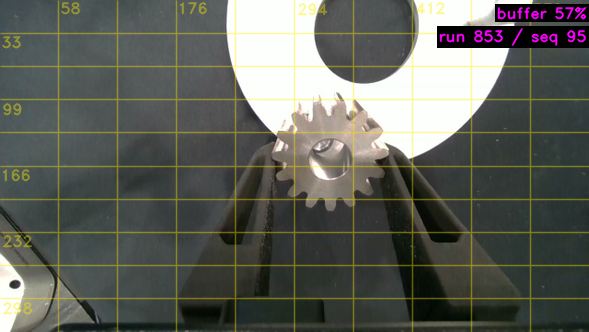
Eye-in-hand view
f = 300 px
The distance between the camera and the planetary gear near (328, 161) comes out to 11.4cm.
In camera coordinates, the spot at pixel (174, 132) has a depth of 17.1cm.
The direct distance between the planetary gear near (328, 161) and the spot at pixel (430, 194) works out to 3.9cm.
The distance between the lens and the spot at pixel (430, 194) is 9.1cm.
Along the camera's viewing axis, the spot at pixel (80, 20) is 16.1cm out.
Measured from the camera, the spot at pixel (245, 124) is 16.7cm away.
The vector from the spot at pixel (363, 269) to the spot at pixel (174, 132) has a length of 13.9cm.
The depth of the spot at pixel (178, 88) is 16.5cm.
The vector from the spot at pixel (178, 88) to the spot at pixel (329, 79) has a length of 8.3cm.
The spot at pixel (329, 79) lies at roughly 15.4cm from the camera.
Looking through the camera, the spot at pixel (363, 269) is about 18.4cm away.
